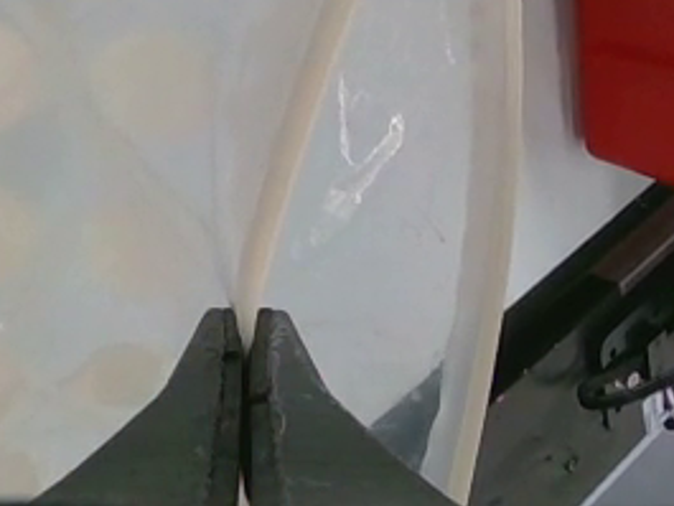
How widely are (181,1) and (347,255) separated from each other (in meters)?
0.127

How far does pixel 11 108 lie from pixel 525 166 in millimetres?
247

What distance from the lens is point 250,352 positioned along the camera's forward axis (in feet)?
0.417

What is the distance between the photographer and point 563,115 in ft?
1.500

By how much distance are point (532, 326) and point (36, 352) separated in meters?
0.267

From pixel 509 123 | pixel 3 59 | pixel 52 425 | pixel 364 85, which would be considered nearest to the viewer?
pixel 3 59

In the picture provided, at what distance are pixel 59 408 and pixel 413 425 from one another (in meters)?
0.182

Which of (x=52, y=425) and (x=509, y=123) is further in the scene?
(x=509, y=123)

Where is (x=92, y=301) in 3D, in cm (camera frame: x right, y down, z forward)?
(-8.0, 1.5, 32.1)

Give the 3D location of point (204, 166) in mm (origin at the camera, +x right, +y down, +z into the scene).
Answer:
(-46, -30, 336)

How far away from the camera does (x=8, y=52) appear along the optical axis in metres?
0.272

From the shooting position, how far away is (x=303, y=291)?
382mm

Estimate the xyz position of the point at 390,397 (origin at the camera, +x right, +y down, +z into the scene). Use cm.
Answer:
(2.2, 6.1, 43.7)

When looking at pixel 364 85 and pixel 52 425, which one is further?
pixel 364 85

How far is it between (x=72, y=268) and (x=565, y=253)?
0.268 m

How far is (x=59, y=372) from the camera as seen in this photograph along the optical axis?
321 mm

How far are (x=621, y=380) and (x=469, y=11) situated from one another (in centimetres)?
23.9

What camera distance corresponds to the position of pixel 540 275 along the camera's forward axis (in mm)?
487

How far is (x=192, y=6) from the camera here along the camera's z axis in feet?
1.025

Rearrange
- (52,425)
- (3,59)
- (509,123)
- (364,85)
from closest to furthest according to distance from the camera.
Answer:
(3,59) → (52,425) → (364,85) → (509,123)

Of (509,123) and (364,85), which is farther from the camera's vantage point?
(509,123)

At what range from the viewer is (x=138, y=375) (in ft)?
1.123

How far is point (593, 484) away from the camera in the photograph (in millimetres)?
574
